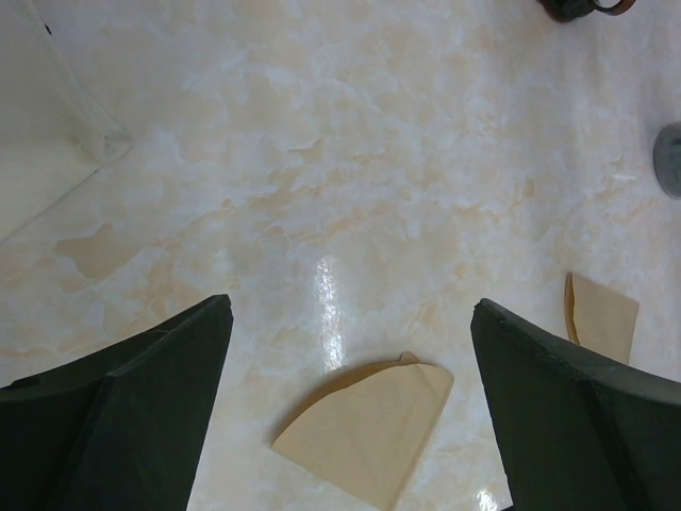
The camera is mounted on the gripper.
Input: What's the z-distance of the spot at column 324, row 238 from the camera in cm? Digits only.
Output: 29.6
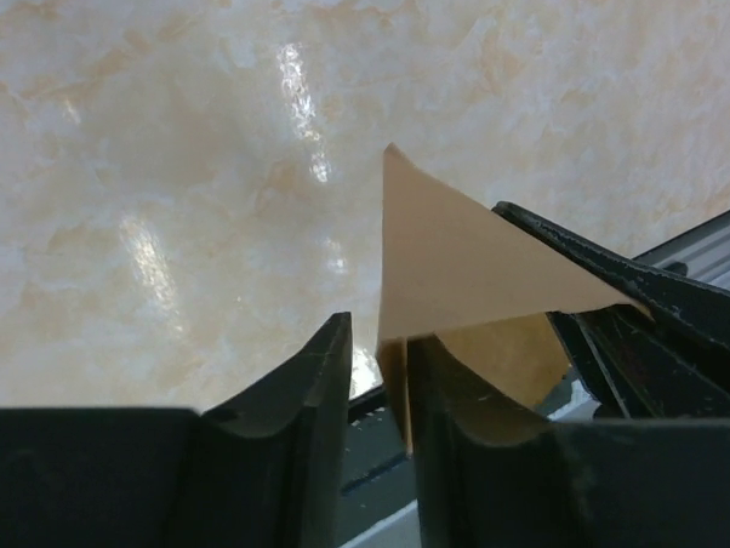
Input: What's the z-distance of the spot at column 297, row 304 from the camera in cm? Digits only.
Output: 31.2
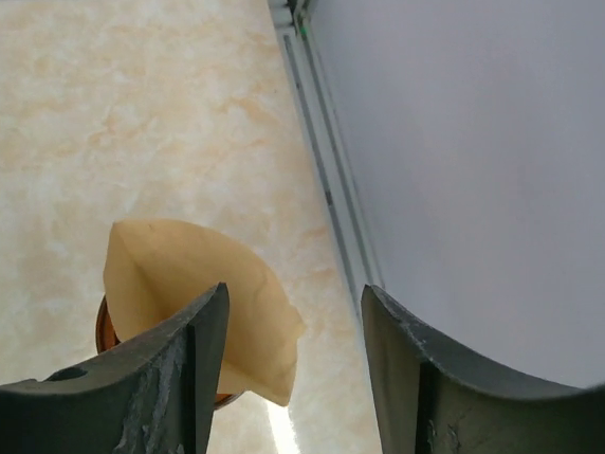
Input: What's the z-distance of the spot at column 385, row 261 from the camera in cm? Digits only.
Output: 52.1
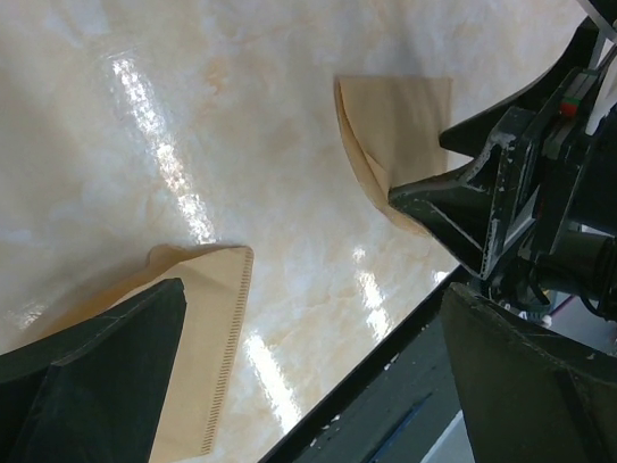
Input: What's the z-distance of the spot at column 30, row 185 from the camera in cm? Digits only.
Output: 16.3
